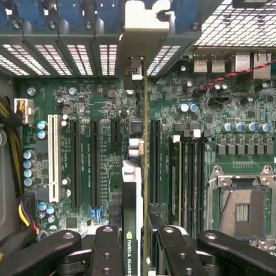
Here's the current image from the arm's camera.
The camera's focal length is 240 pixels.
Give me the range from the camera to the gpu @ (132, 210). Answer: Roughly 0.135 meters.
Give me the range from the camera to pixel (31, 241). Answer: Roughly 0.187 meters.
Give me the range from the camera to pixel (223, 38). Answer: Roughly 0.200 meters.
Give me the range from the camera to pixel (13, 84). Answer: Roughly 0.225 meters.
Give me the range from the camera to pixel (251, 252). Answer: Roughly 0.090 meters.
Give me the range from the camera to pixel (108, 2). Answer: Roughly 0.119 meters.
